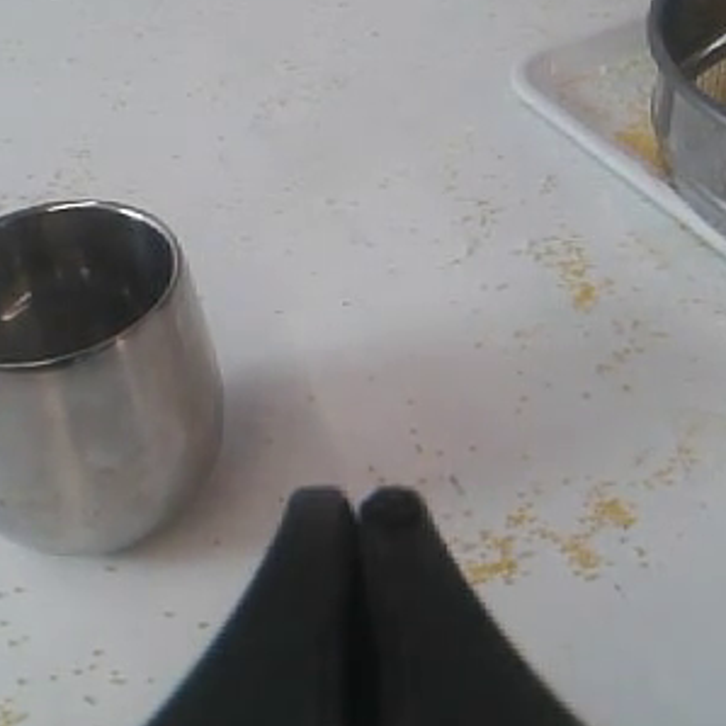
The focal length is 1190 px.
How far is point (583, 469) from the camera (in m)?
0.325
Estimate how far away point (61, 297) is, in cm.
32.5
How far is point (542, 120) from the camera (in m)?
0.480
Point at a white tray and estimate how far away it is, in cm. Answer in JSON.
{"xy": [588, 86], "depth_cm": 50.3}
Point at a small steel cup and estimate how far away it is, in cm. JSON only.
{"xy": [47, 406], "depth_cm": 26.7}
